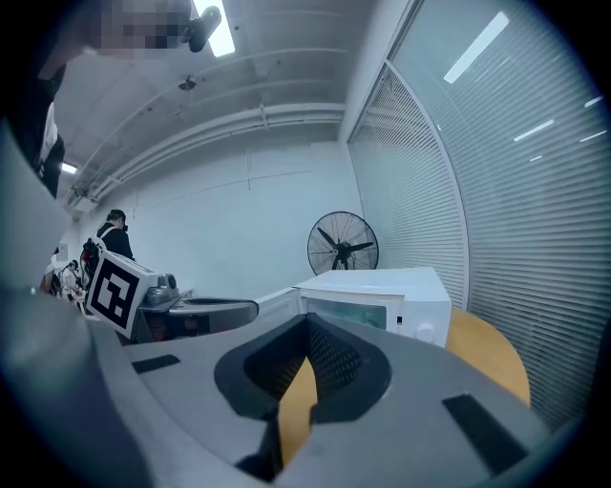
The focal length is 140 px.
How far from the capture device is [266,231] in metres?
1.695

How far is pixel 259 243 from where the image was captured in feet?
5.527

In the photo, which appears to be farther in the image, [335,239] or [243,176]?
[243,176]

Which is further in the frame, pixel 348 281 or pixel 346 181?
pixel 346 181

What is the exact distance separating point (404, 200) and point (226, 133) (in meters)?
2.031

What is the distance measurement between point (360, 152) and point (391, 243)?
39.50 inches

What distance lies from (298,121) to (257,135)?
684mm

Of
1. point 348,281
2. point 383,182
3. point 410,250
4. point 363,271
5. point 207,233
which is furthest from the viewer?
point 207,233

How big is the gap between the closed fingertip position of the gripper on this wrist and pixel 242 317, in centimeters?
6.2

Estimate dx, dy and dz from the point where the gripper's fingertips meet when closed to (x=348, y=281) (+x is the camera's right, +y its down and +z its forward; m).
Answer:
(0.144, 0.071, 0.341)

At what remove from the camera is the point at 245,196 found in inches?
66.92

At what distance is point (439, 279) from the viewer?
11.47 inches

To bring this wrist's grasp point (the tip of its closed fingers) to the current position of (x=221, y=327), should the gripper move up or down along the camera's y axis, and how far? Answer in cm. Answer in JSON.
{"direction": "down", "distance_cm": 2.6}

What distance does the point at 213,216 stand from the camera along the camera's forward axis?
1664mm

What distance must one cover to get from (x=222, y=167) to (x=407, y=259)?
7.716ft

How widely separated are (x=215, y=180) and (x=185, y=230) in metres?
0.791

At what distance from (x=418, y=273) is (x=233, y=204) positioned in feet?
6.290

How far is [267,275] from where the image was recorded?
5.506 feet

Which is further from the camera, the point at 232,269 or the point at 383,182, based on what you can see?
the point at 232,269

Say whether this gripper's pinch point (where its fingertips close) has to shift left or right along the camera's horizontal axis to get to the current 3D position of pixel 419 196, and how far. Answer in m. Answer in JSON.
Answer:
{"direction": "right", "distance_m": 0.700}

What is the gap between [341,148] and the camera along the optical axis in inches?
67.02

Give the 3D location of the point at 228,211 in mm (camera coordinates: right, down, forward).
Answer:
(-985, -410, 1679)

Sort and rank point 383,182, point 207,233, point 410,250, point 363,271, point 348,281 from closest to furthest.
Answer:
point 348,281 → point 363,271 → point 410,250 → point 383,182 → point 207,233

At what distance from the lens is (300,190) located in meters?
1.736

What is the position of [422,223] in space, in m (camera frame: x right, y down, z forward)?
(0.714, -0.123, 0.747)

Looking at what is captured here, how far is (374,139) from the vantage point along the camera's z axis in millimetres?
1030

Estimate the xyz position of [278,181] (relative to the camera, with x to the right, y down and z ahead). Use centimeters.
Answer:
(-35.7, -78.6, 173.2)
